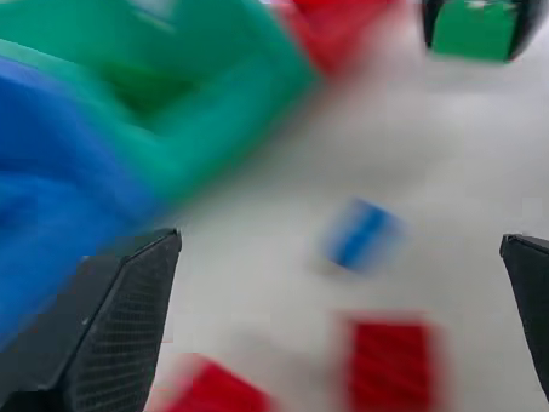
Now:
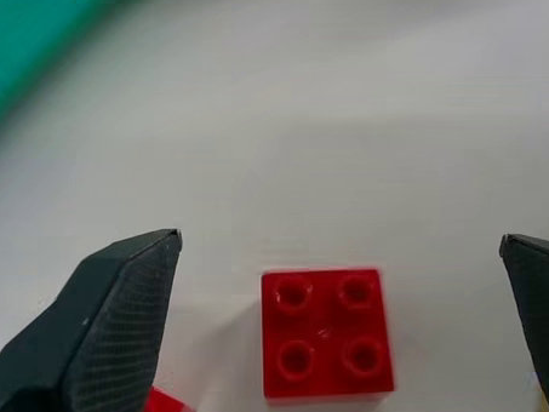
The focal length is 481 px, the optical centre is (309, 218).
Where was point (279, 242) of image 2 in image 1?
[360, 307]
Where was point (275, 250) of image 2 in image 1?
[356, 312]
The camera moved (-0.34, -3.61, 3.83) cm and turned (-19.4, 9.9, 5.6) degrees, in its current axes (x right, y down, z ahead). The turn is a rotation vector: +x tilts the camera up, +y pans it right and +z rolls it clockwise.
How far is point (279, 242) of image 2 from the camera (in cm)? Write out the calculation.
In image 1: (360, 307)
Lens distortion: small
With the camera's turn undone = (360, 307) rotated by (19.4, -9.9, -5.6) degrees = (276, 141)
Shift in y = 141 − 242 = -101 px
Pixels from centre = 141 − 218 = -77 px
Depth = (focal length × move down − pixels from centre × move ahead) ÷ shift = (481 × (-3.61) − (-77) × 3.83) ÷ (-101) = (-1736.41 − (-294.91)) ÷ (-101) = -1441.5 ÷ (-101) = 14.3 cm
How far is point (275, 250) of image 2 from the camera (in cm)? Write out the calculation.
In image 1: (356, 312)
Lens distortion: small
With the camera's turn undone = (356, 312) rotated by (19.4, -9.9, -5.6) degrees = (273, 146)
Shift in y = 146 − 250 = -104 px
Pixels from centre = 146 − 218 = -72 px
Depth = (focal length × move down − pixels from centre × move ahead) ÷ shift = (481 × (-3.61) − (-72) × 3.83) ÷ (-104) = (-1736.41 − (-275.76)) ÷ (-104) = -1460.65 ÷ (-104) = 14.0 cm
